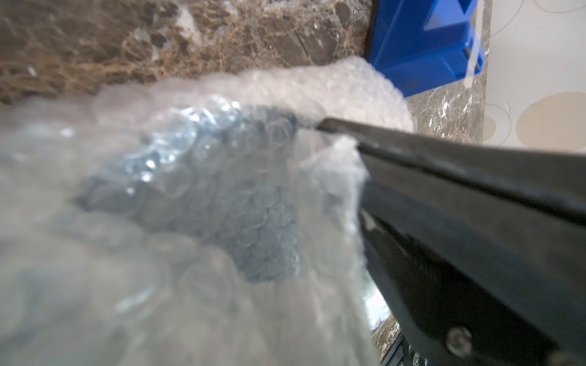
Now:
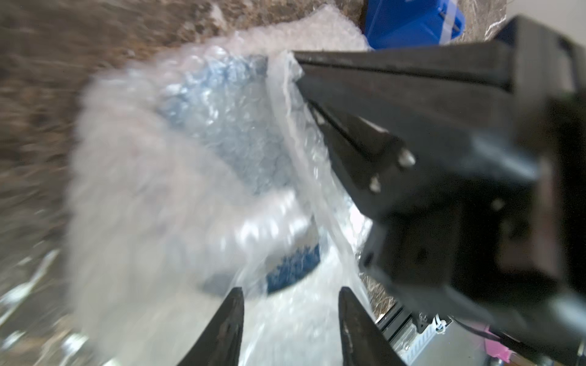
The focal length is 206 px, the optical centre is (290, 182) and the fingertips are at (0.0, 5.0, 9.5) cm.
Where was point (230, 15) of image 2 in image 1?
[206, 24]
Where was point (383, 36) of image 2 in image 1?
[394, 65]
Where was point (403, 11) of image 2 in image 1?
[420, 40]
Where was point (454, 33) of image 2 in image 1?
[474, 71]
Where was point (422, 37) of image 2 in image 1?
[439, 72]
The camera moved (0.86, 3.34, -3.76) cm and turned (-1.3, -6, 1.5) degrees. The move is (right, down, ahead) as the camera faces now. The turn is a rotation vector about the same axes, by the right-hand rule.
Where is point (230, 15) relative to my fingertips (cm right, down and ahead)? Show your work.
In image 1: (206, 24)
Lens distortion: small, but non-square pixels can throw off triangulation
Depth ≈ 13.9 cm
Right of the camera ≈ -4.1 cm
Down from the camera ≈ -10.7 cm
From the fingertips = (right, down, depth) − fingertips = (-4.1, -10.7, 13.9) − (0.0, 5.0, 9.5) = (-4.1, -15.7, 4.4) cm
Is that point where the fingertips would close? no
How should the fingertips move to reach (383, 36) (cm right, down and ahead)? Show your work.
In image 1: (394, 65)
Lens distortion: small
Corrected for the turn = (394, 65) rotated by (1.3, 6, -1.5) degrees = (421, 48)
Disparity in x = 421 − 383 = 38 px
Pixels from centre = 421 − 290 = 131 px
Depth = (focal length × move right − pixels from centre × move ahead) / disparity = (206 × 0.86 − 131 × (-3.76)) / 38 = (177.16 − (-492.56)) / 38 = 669.72 / 38 = 17.6 cm
Right of the camera ≈ 8.0 cm
Down from the camera ≈ -11.8 cm
From the fingertips = (right, down, depth) − fingertips = (8.0, -11.8, 17.6) − (0.0, 5.0, 9.5) = (8.0, -16.8, 8.1) cm
Is that point where the fingertips would close? no
